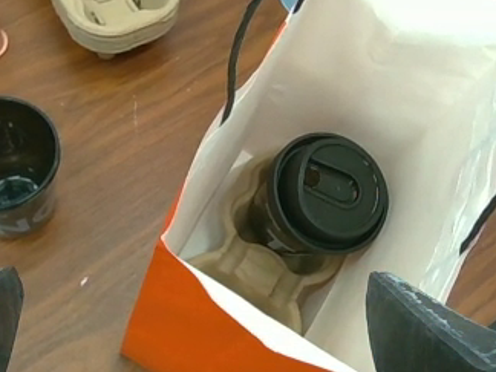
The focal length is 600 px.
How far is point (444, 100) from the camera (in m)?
0.36
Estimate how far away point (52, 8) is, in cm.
59.0
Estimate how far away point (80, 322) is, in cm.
46.7
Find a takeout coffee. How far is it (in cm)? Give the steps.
Location: (322, 198)
Edges: (256, 193), (386, 193)
Span in pixels = 386 − 256 = 130 px
True span ≈ 9.0 cm
Distance = focal length × true span ÷ span in pixels = 600 × 9.0 ÷ 130 = 41.5 cm
